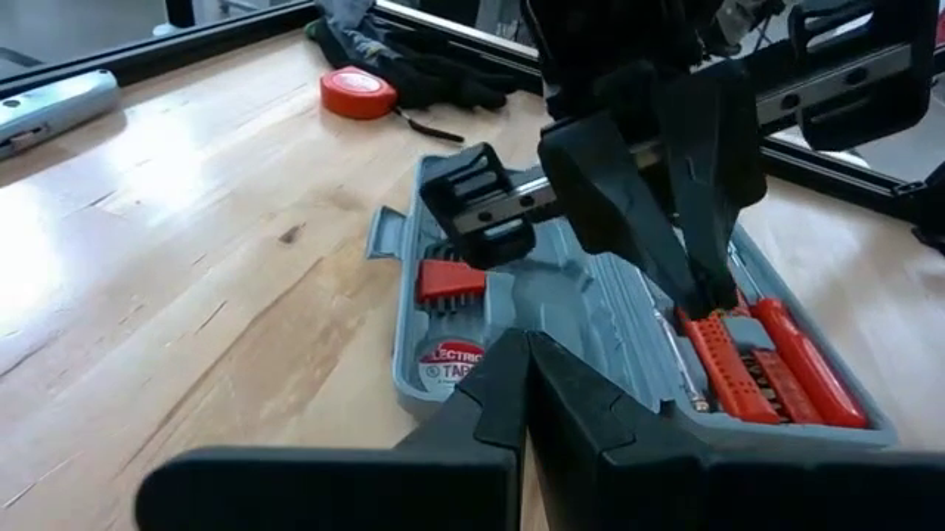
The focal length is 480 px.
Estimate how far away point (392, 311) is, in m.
0.258
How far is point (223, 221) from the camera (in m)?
0.280
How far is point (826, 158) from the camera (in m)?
0.532
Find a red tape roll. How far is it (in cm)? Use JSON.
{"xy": [359, 90], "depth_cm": 40.9}
